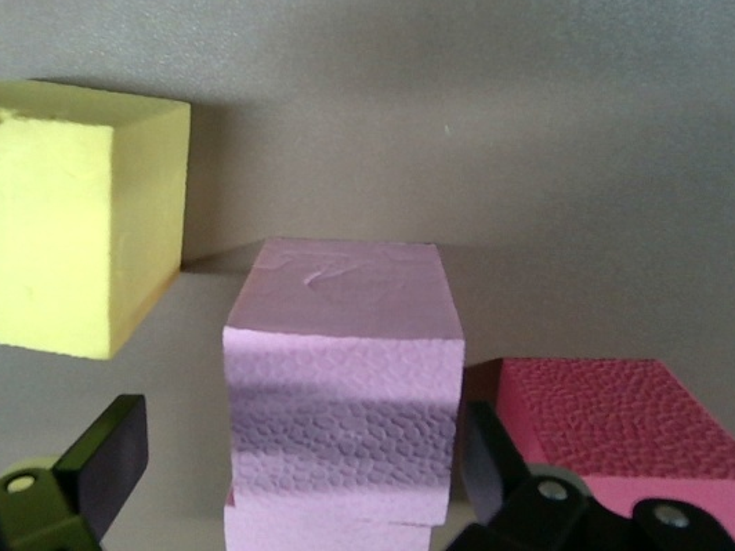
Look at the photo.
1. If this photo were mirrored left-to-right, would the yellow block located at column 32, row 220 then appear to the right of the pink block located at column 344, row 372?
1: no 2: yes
2: yes
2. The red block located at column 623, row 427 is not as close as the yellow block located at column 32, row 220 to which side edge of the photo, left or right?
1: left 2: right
1: left
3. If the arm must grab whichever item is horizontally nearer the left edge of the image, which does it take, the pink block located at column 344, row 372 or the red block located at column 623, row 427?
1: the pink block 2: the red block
1: the pink block
